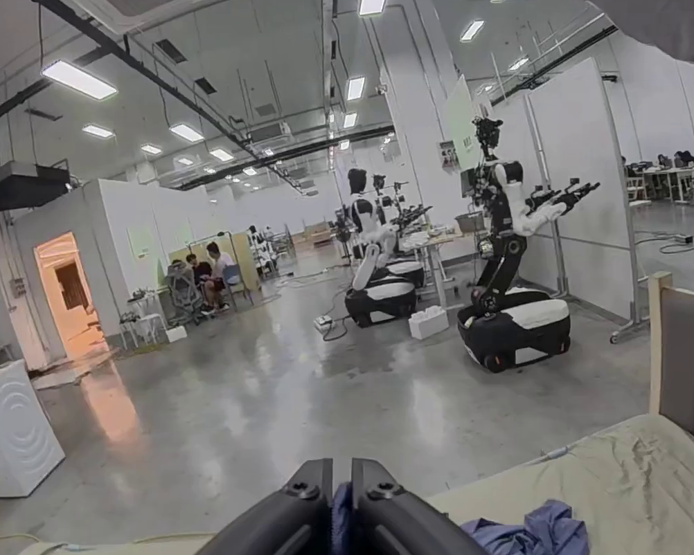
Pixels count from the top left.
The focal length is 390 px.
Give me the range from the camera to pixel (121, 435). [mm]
2616
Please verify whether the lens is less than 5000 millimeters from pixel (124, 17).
yes
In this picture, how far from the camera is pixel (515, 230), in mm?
2142
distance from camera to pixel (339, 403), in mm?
2428
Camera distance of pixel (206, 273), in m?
6.523
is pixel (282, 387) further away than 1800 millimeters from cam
yes
